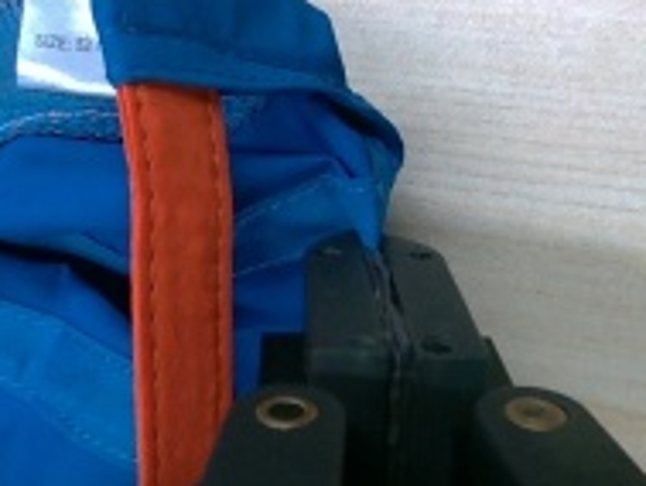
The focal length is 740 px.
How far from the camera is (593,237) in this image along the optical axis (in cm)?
12.7

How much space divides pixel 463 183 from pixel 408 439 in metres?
0.063

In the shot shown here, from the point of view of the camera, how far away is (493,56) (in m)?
0.135

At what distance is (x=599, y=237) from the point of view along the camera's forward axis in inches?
4.98

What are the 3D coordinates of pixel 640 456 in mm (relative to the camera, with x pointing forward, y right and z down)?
(120, 51, 34)

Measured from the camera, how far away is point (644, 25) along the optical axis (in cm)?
12.9

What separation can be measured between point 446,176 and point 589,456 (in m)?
0.075

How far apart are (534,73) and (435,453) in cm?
7.8

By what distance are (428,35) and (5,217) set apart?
0.081 m

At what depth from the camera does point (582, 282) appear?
0.126 metres

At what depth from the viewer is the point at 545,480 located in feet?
0.208

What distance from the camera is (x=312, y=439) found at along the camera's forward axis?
0.069 meters

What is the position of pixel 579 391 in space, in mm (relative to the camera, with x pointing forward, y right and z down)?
(124, 42, 25)

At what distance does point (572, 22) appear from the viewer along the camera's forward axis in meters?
0.132

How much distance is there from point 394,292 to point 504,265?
41mm

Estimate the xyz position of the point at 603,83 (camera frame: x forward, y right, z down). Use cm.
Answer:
(13.0, 4.8, -2.7)

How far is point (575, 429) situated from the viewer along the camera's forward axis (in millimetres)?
71
